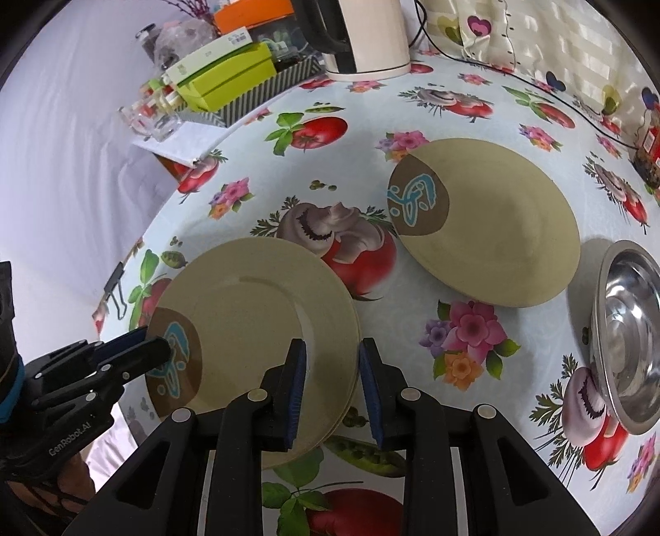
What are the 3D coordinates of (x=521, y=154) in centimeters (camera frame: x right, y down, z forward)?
(18.7, -12.3, 17.1)

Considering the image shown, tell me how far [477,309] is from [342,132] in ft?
0.714

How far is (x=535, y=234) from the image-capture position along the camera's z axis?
5.16 inches

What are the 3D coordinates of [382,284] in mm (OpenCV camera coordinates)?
(33, 3, 157)

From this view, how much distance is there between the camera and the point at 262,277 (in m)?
0.156

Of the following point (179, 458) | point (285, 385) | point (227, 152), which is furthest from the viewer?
point (227, 152)

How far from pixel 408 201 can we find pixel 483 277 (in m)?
0.069

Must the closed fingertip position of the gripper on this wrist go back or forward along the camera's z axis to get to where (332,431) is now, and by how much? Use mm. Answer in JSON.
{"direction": "back", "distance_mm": 18}

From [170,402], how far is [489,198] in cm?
26.4

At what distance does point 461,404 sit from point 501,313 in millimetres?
59

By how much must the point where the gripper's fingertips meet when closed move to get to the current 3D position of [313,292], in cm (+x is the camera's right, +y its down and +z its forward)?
(-1.0, -2.9, 1.4)

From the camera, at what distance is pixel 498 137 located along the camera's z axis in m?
0.186

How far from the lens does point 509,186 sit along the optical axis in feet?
0.496

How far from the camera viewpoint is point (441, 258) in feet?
0.447

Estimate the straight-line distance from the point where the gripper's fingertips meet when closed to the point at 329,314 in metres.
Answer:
0.019

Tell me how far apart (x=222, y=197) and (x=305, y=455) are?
24.6 centimetres

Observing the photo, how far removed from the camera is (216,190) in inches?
9.93

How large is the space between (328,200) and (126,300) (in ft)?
0.835

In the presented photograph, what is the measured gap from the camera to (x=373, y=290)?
0.157 metres

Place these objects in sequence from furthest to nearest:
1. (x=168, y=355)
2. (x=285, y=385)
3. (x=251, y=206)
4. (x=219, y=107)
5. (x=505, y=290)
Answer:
(x=219, y=107) → (x=251, y=206) → (x=168, y=355) → (x=505, y=290) → (x=285, y=385)

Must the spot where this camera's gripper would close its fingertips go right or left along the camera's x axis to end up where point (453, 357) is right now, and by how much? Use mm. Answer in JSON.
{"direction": "right", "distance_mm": 69}

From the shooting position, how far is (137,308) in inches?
8.45

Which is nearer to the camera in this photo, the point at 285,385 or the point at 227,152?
the point at 285,385

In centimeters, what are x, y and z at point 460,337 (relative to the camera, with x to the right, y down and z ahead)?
(7.6, 3.3, 13.0)

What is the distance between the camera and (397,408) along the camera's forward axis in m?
0.074

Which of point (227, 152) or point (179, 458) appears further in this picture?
point (227, 152)

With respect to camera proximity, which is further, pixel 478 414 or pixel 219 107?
pixel 219 107
